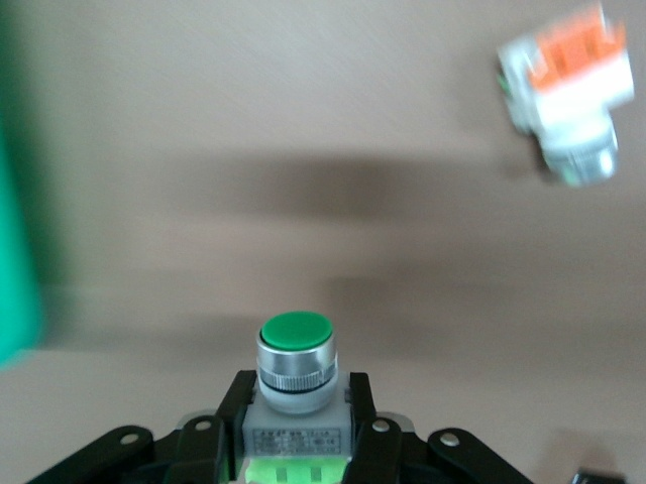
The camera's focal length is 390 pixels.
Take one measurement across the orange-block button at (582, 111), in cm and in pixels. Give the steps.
Real size ≈ 7.0 cm
Opposite edges: (548, 27), (609, 176)
Size in pixels = √((609 - 548)² + (176 - 27)²) = 161 px
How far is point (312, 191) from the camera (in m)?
0.192
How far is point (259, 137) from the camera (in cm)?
18.4
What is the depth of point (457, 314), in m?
0.214
